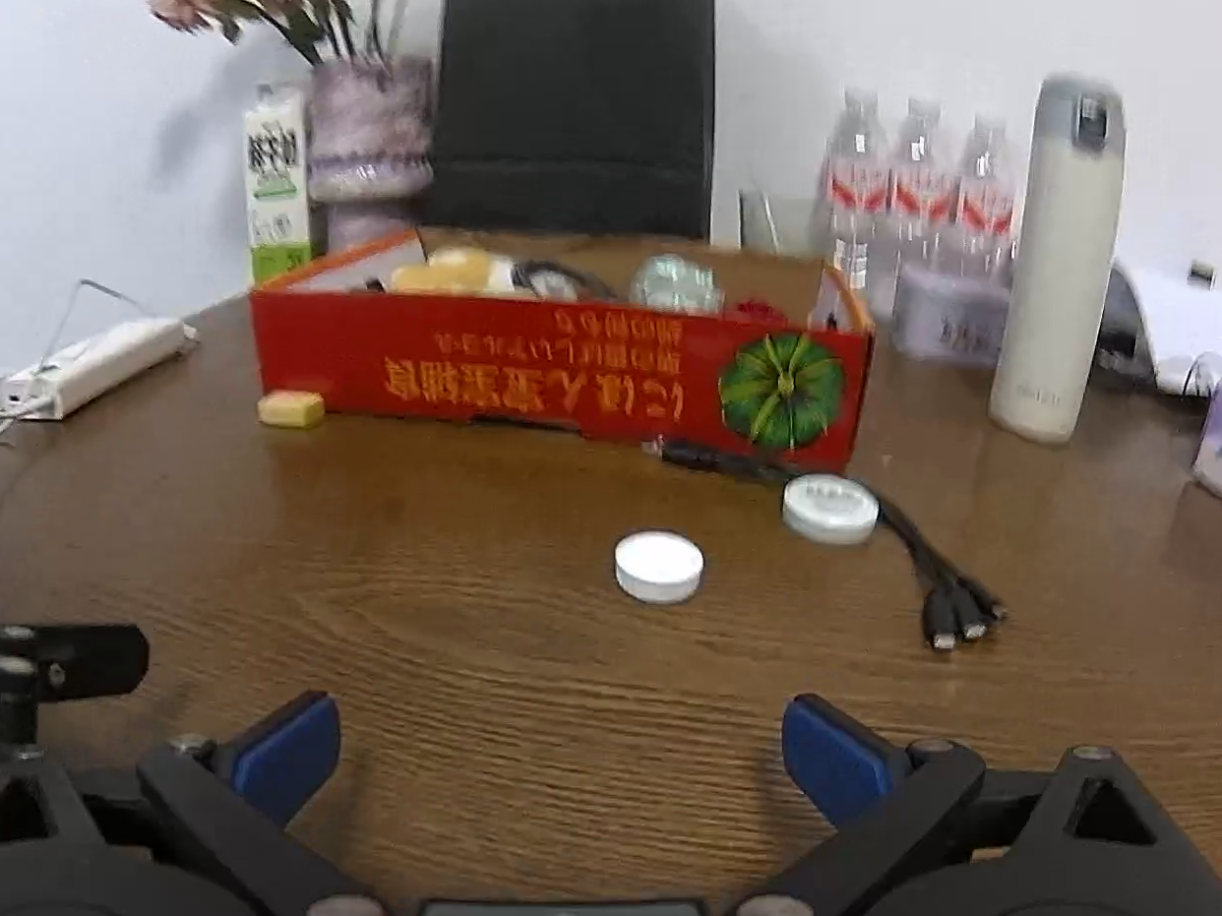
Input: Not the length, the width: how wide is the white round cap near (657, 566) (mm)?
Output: 29mm
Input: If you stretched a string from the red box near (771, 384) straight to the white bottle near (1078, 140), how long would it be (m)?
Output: 0.254m
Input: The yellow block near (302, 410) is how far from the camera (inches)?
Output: 14.4in
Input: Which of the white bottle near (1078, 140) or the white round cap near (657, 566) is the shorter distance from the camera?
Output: The white round cap
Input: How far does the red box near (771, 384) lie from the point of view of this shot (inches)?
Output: 12.5in
